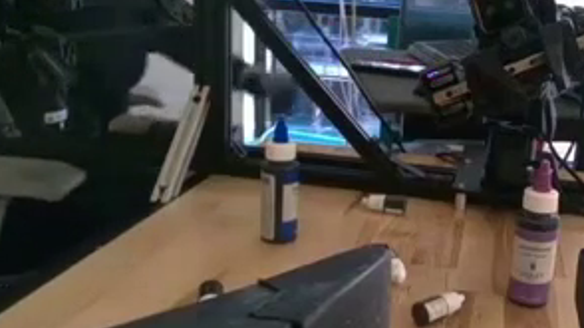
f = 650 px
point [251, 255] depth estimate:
60.5cm.
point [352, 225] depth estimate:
67.3cm.
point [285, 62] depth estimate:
76.2cm.
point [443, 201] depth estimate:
73.8cm.
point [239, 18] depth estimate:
78.5cm.
